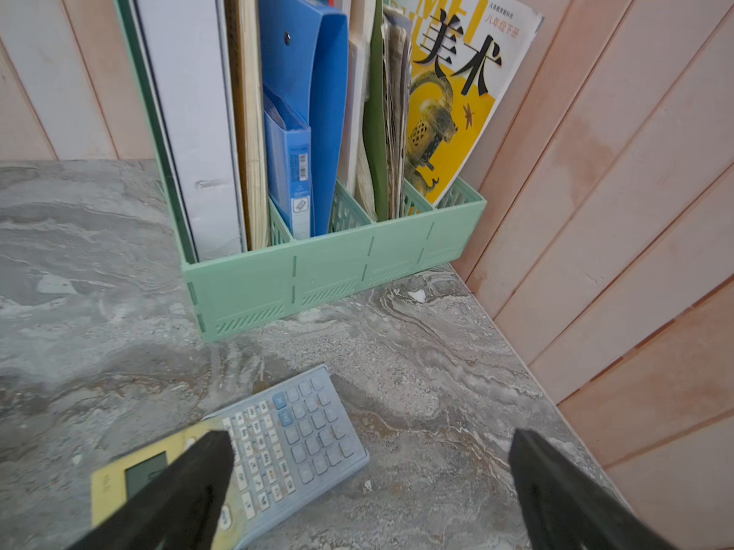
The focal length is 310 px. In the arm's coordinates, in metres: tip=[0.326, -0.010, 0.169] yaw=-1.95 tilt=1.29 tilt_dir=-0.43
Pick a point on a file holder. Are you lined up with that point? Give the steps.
File holder: at (332, 280)
Spot straight below the gripper: (332, 544)
Offset right in the image ≈ -0.024 m
Offset up in the image ≈ 0.190 m
Image right, in the arm's axes = (cos(yaw), sin(yaw)) = (cos(-1.95), sin(-1.95)) = (-0.370, -0.929)
Image up, in the arm's axes = (-sin(yaw), cos(yaw)) = (0.929, -0.370)
Move = offset right · image right + offset up · image up = -0.024 · (-0.370, -0.929) + 0.190 · (0.929, -0.370) = (0.185, -0.048) m
New position = tip + move = (0.326, -0.010) + (0.185, -0.048) = (0.511, -0.058) m
Distance to move = √(0.185² + (-0.048)²) = 0.191 m
Lined up (within 0.02 m)? 0.191 ≥ 0.02, so no
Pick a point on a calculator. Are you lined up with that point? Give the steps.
Calculator: at (293, 443)
Spot straight below the gripper: (332, 544)
Offset right in the image ≈ -0.035 m
Offset up in the image ≈ 0.051 m
Image right, in the arm's axes = (cos(yaw), sin(yaw)) = (cos(-1.95), sin(-1.95)) = (-0.370, -0.929)
Image up, in the arm's axes = (-sin(yaw), cos(yaw)) = (0.929, -0.370)
Move = offset right · image right + offset up · image up = -0.035 · (-0.370, -0.929) + 0.051 · (0.929, -0.370) = (0.060, 0.014) m
New position = tip + move = (0.326, -0.010) + (0.060, 0.014) = (0.386, 0.004) m
Distance to move = √(0.060² + 0.014²) = 0.062 m
Lined up (within 0.02 m)? 0.062 ≥ 0.02, so no
